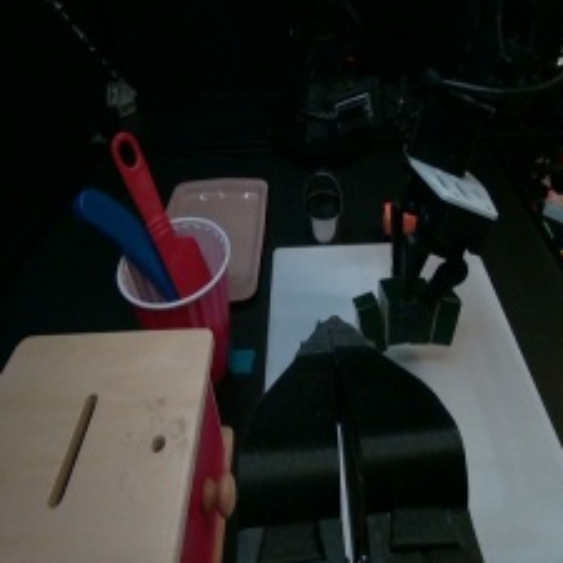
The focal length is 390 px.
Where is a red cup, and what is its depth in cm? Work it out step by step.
Pixel: (208, 306)
Opposite edges: (128, 301), (226, 301)
Size in the image = 226 - 128 = 98 px
Real size ~ 7.0 cm
Distance from the camera = focal length * real size / size in the image = 390 * 7.0 / 98 = 27.9 cm
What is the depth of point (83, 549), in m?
0.172
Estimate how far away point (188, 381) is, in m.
0.226
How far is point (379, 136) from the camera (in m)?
0.639
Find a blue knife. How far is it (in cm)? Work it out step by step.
Pixel: (93, 206)
Opposite edges: (123, 251), (145, 228)
Size in the image = sqrt((145 - 123)**2 + (251 - 228)**2) = 32 px
Real size ~ 2.4 cm
Distance from the camera = focal length * real size / size in the image = 390 * 2.4 / 32 = 29.2 cm
